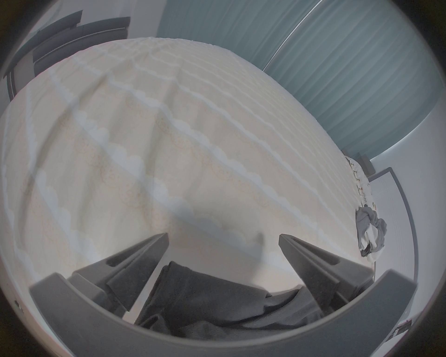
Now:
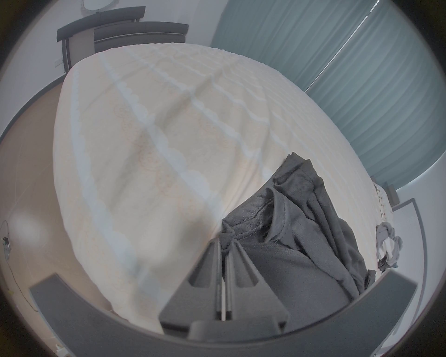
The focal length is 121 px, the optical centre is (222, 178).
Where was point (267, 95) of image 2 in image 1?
[182, 88]
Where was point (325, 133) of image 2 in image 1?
[285, 121]
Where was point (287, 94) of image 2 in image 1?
[229, 76]
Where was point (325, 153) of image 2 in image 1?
[282, 160]
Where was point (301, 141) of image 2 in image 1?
[231, 163]
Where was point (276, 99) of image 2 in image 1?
[199, 89]
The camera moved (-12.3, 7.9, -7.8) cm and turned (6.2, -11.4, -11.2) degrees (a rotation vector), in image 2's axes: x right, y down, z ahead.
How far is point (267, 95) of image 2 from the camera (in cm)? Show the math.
Match in image 1: (182, 88)
Lens distortion: too large to triangulate
Estimated depth: about 27.2 cm
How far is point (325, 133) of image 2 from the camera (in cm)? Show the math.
Match in image 1: (285, 121)
Lens distortion: too large to triangulate
Estimated depth: about 36.3 cm
